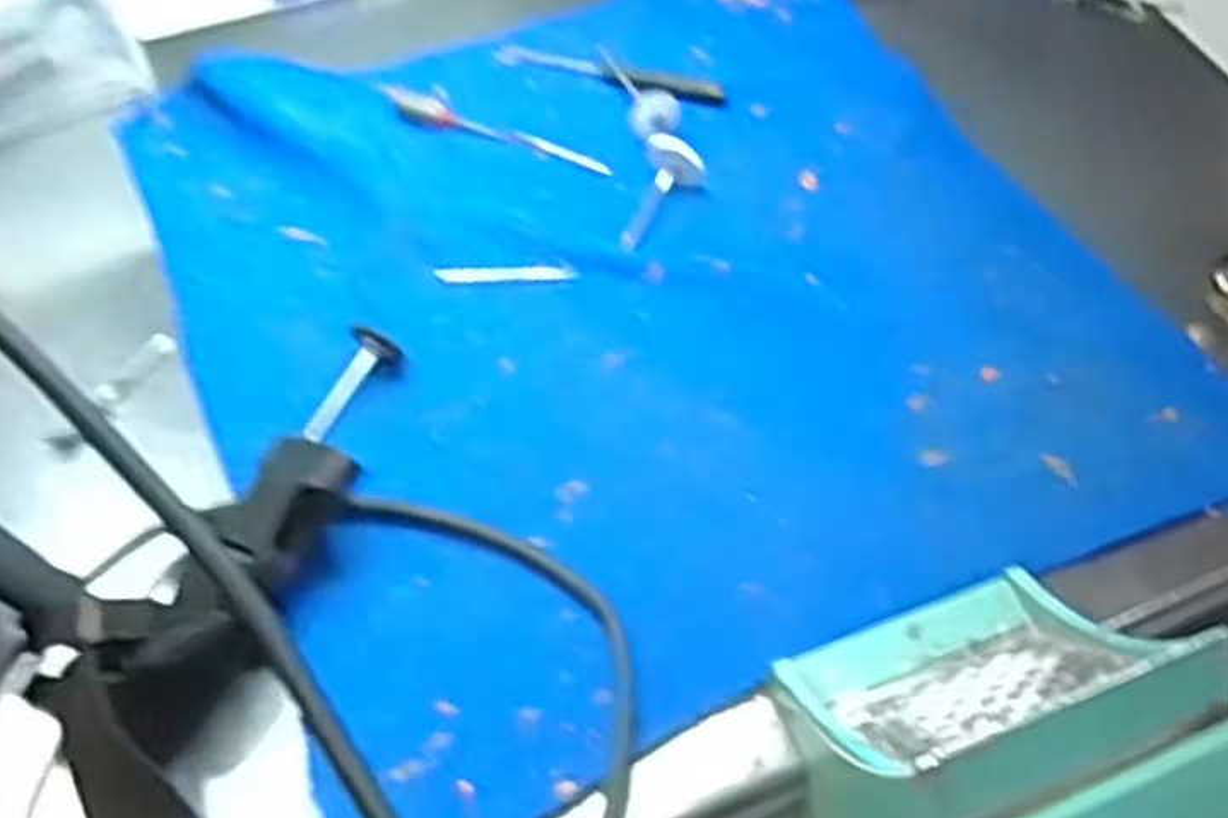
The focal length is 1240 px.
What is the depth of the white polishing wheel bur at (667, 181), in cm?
40.6
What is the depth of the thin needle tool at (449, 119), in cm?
42.8
